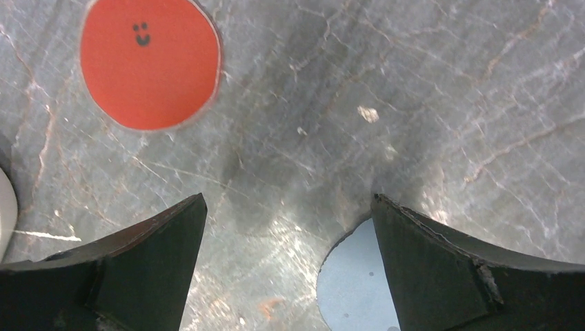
Q: How far forward along the gripper's pointing direction does the red smiley coaster located at [151, 58] sit relative to the gripper's fingertips? Roughly is fine.
A: 7 cm.
Q: You're trying to reach the red smiley coaster located at [151, 58]. Move left or right?
A: Left.
Q: How should I move, left or right, to get my gripper in line with the grey-blue coaster located at [354, 298]?
A: Right.
Q: camera to the grey-blue coaster located at [354, 298] distance pls
Roughly is fine.
A: 16 cm.
